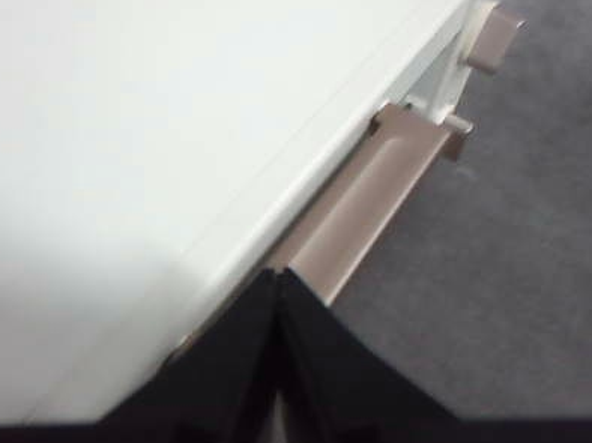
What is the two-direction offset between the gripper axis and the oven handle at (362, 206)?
Right by 2.7cm; down by 2.3cm.
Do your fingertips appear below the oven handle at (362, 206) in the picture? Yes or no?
Yes.
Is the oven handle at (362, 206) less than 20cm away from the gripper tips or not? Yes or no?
Yes.
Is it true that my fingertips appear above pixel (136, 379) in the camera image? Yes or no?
Yes.
